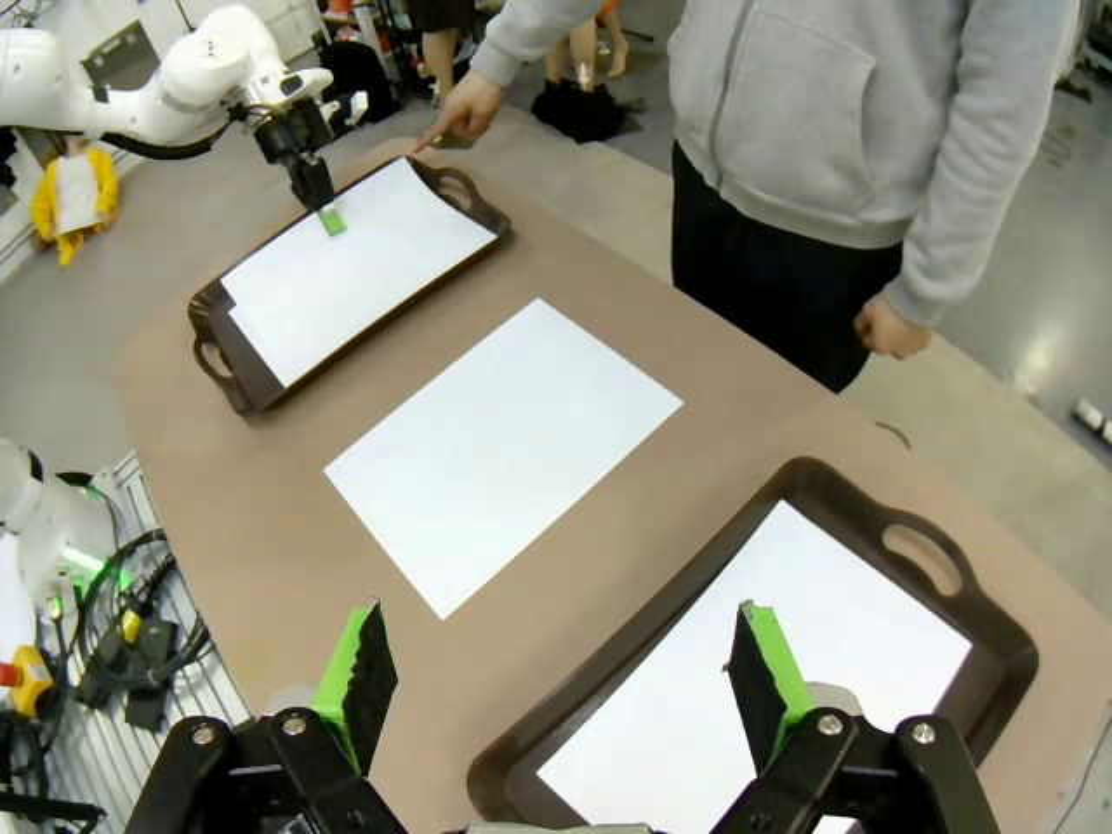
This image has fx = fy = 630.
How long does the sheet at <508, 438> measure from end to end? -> 1.0 ft
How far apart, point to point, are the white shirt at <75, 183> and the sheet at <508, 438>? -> 12.6 ft
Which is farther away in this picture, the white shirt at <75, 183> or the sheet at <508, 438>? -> The white shirt
